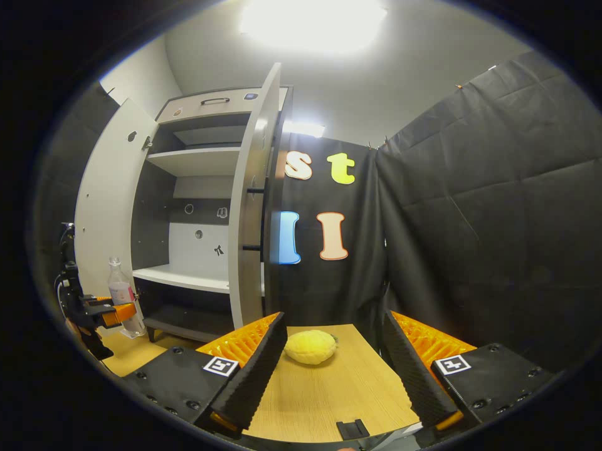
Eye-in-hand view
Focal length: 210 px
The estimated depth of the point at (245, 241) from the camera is 32 centimetres.
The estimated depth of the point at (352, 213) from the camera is 118 centimetres.
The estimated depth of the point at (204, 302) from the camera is 74 centimetres.
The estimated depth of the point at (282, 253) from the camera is 96 centimetres.
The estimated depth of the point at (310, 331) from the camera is 67 centimetres.
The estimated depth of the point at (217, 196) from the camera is 85 centimetres.
